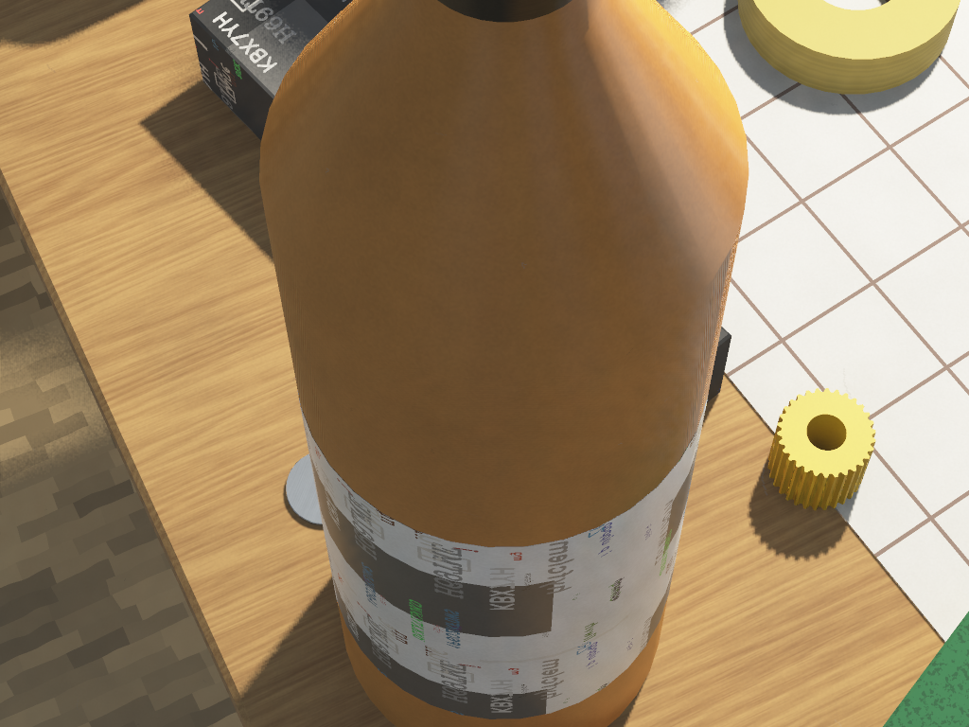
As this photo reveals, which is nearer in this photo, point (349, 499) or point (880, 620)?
point (349, 499)

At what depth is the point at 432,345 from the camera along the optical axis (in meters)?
0.371

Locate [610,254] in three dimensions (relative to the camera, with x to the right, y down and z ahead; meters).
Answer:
(0.021, -0.018, 0.363)

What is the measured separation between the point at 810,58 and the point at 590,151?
0.327 metres

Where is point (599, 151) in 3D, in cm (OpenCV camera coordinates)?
(1.9, -3.4, 35.2)

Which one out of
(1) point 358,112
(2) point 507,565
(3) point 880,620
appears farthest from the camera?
(3) point 880,620

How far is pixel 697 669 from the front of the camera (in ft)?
1.942

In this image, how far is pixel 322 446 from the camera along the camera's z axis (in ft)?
1.468

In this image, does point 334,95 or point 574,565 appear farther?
point 574,565

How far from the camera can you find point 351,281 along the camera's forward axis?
37.2cm

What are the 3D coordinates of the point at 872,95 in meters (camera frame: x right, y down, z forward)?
(0.120, -0.083, 0.674)

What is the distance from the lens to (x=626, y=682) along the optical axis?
56.4 cm

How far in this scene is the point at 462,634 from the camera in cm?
49.2

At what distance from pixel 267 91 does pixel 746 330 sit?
0.156 metres

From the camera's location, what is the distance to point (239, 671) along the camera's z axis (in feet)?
1.944

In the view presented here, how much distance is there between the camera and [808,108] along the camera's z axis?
672 mm

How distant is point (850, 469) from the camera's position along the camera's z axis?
1.943ft

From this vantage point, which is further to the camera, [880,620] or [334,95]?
[880,620]

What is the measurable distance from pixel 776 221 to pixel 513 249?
308mm

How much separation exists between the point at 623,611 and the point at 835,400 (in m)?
0.126

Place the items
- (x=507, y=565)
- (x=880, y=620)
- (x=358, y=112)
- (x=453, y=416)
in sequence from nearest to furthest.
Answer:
(x=358, y=112) → (x=453, y=416) → (x=507, y=565) → (x=880, y=620)
